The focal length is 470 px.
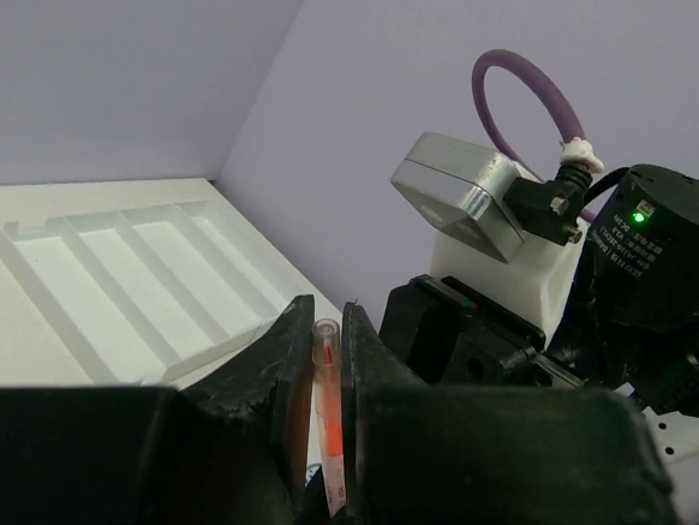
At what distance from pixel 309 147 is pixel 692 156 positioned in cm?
58.9

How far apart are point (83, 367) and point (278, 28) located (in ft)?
2.096

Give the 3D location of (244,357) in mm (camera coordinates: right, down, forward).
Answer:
(-22, 20, 97)

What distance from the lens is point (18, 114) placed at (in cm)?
59.6

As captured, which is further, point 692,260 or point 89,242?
point 89,242

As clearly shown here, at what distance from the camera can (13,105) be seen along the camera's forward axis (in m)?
0.582

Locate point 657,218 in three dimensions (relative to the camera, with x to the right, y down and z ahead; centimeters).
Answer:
(11.6, -1.7, 17.6)

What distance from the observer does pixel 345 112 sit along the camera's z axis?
82.8 centimetres

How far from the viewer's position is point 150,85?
0.714 metres

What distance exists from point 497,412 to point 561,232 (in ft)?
0.438

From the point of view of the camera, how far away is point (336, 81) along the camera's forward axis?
0.825 m

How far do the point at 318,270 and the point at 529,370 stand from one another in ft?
2.485

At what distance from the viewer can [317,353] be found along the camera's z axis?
125mm

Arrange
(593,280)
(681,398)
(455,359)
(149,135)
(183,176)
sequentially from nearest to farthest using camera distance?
(455,359)
(593,280)
(681,398)
(149,135)
(183,176)

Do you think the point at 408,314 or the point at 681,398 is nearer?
the point at 408,314

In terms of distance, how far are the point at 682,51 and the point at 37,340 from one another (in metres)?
0.827

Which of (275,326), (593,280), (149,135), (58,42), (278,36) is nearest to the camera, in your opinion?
(275,326)

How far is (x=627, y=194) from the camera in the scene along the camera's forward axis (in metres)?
0.187

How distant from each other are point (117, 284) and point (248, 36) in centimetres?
47.5

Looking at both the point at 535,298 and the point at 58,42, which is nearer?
the point at 535,298

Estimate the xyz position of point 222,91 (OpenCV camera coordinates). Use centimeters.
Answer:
(-22.6, -30.3, 83.5)

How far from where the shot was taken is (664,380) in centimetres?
22.9

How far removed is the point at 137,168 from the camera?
0.810 m
